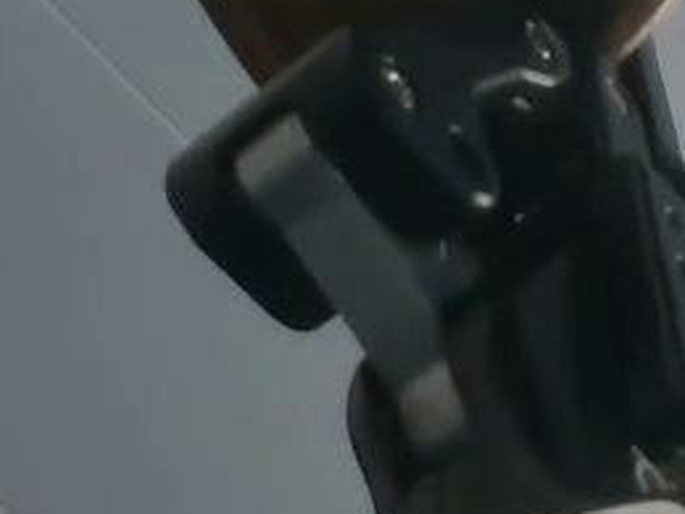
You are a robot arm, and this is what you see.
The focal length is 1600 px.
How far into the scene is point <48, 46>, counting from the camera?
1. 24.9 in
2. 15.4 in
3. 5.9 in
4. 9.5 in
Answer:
1. 24.9 in
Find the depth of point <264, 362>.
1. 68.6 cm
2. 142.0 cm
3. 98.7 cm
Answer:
1. 68.6 cm
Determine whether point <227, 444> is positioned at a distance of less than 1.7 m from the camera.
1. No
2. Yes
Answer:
2. Yes
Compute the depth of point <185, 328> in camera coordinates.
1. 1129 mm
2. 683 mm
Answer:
2. 683 mm
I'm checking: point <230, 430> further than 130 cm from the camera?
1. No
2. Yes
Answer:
1. No
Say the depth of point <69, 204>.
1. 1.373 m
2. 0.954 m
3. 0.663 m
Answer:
3. 0.663 m
